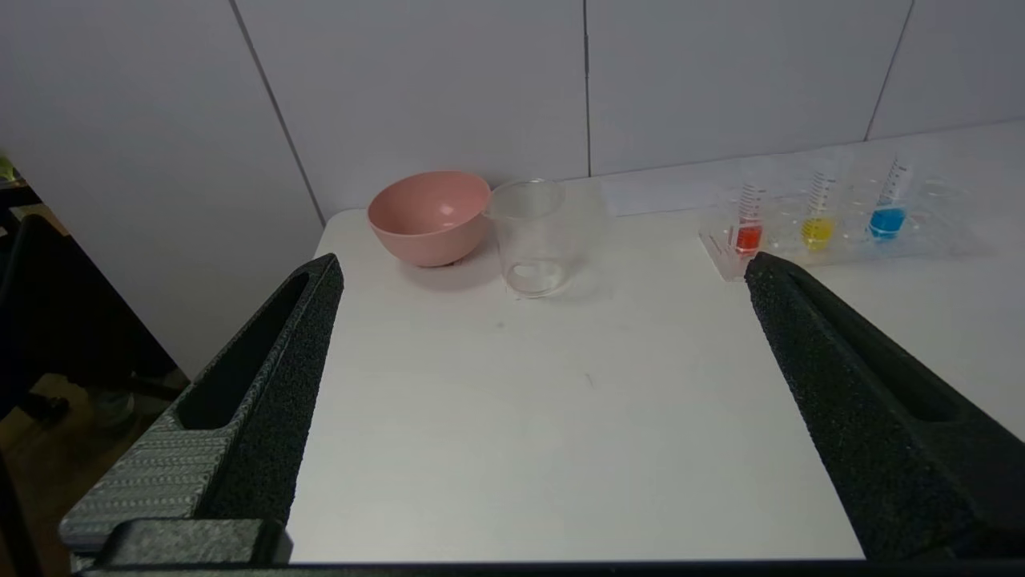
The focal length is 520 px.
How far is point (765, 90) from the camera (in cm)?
67.6
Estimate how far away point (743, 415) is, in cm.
42.5
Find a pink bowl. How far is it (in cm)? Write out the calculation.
Position in the image: (425, 213)
Edge pixels: (368, 218), (485, 218)
Size in the image = 485 - 368 = 117 px
Actual size ≈ 13.8 cm
Distance from the camera = focal length · actual size / size in the image = 520 · 13.8 / 117 = 61.3 cm
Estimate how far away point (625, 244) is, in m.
0.60
